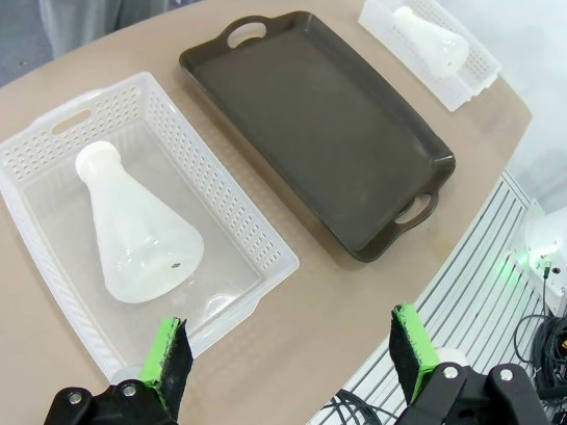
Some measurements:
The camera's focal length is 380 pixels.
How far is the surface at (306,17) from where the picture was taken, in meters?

0.616m.

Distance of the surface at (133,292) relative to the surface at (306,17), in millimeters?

547mm.

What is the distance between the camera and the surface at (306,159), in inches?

20.2in.

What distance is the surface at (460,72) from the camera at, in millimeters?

751mm.

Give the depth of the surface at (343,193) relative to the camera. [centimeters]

51.0cm.

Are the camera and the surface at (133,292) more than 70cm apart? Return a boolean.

False

